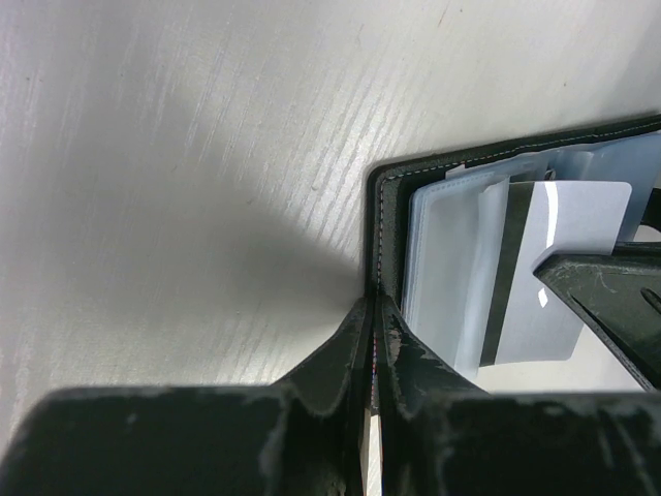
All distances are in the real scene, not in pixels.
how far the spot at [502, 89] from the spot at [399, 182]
They're about 4.6 centimetres apart.
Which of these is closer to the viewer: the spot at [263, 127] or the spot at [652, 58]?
Should be the spot at [263, 127].
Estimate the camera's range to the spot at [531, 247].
About 15.8 centimetres.
